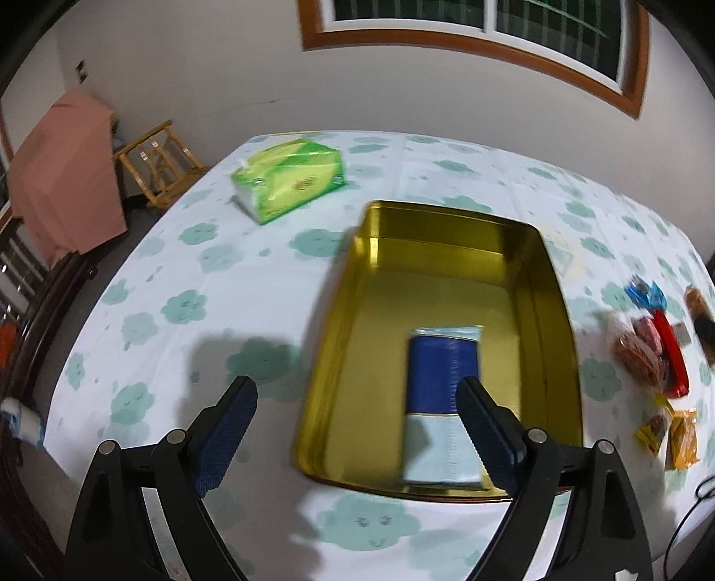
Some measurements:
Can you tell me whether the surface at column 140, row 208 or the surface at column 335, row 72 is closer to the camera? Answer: surface at column 335, row 72
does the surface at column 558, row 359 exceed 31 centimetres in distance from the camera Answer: no
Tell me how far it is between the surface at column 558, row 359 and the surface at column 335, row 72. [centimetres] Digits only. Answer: 123.7
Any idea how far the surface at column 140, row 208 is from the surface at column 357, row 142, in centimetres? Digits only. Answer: 225.3
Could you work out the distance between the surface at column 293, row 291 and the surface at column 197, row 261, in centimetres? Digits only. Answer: 14.4
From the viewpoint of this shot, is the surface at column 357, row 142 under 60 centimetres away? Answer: yes
